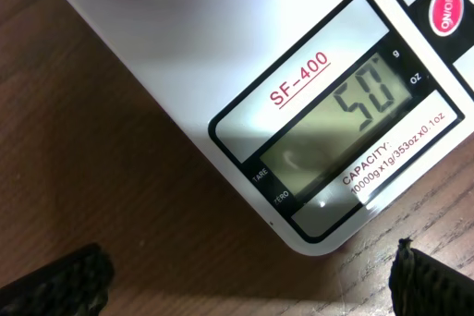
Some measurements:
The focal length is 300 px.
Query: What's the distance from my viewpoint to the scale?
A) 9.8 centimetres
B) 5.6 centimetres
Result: A
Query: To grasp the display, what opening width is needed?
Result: 1.9 centimetres
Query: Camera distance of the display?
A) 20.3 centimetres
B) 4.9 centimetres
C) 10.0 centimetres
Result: C
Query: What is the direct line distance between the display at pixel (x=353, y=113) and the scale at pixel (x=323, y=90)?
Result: 1.3 centimetres
